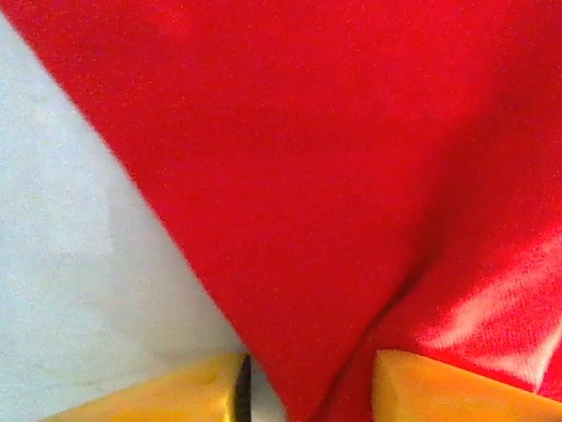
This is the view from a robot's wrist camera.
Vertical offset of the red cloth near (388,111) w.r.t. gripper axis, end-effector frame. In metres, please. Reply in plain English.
Around 0.046 metres up, I think.
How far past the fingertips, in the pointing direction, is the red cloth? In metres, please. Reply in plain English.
About 0.021 metres, forward only.
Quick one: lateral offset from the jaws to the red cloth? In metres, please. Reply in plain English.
About 0.014 metres to the right, I think.
